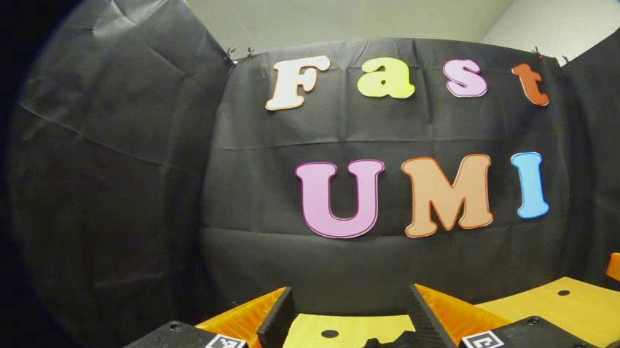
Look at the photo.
What is the distance between the camera and the surface at <323, 302>? A rough figure will do. -> 26 inches.
Out of the surface at <156, 204> and the surface at <369, 43>, which one is the farther away? -> The surface at <369, 43>.
How far does the surface at <349, 35> sit from the surface at <442, 123>? A rough figure will do. -> 75 inches.
What is the true 3D distance from the surface at <252, 197> to the surface at <156, 204>? A rough figure will do. -> 14 inches.
Is the distance from the camera to the surface at <274, 256> smaller than the distance from the camera to the surface at <349, 35>? -> Yes.
Work out how far the surface at <252, 197> is from the camera's viewpoint. A rough figure will do. -> 33 inches.
Estimate the distance between the camera and the surface at <442, 123>. A rough figure will do. -> 28 inches.
Using depth, how far is the surface at <369, 43> from the surface at <323, 302>? A rough figure will do. -> 48 inches.
